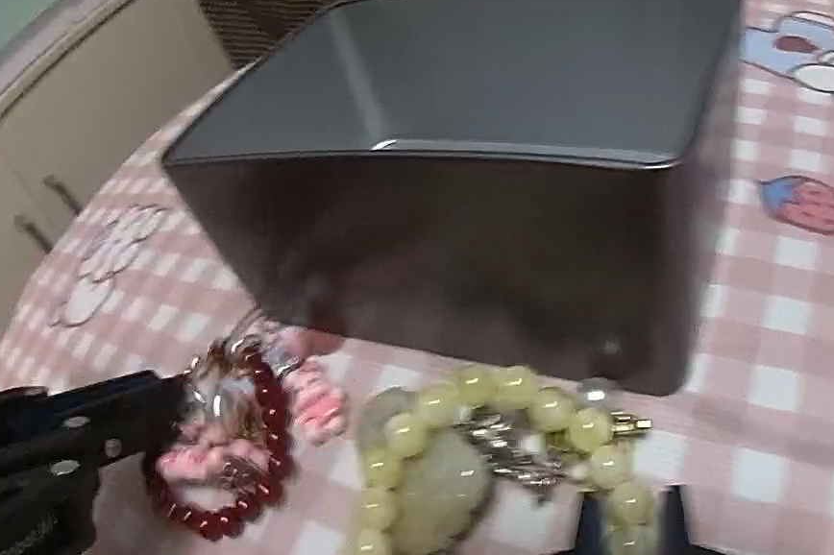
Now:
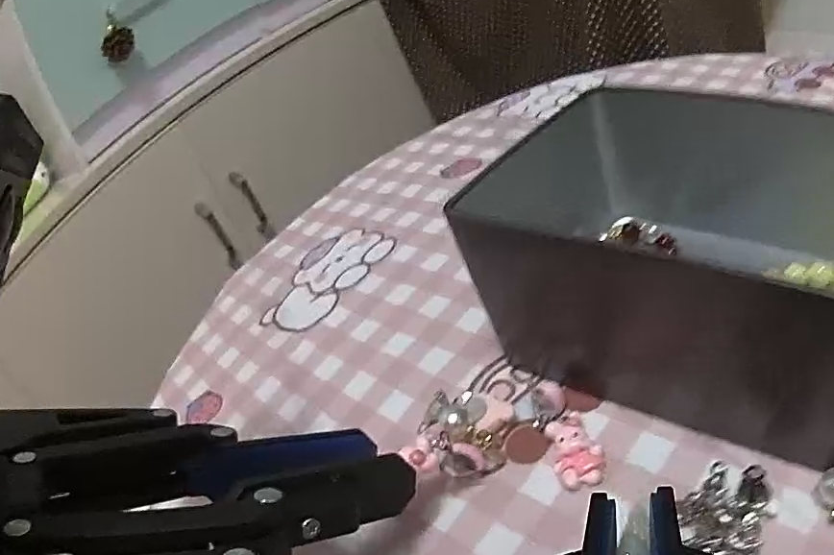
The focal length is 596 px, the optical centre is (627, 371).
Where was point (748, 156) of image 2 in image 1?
[486, 48]
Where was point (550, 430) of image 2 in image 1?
[289, 380]
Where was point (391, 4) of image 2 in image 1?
out of view
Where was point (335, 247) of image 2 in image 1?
[114, 230]
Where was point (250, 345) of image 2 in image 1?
[42, 349]
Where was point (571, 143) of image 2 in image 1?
[311, 65]
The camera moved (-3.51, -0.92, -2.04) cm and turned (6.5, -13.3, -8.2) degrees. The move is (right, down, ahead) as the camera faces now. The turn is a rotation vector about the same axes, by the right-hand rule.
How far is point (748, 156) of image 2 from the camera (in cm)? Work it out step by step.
Match in image 1: (486, 48)
Lens distortion: too large to triangulate
Depth by eye ≈ 20.8 cm
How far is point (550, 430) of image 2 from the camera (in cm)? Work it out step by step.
Match in image 1: (289, 380)
Lens distortion: too large to triangulate
Depth by eye ≈ 18.8 cm
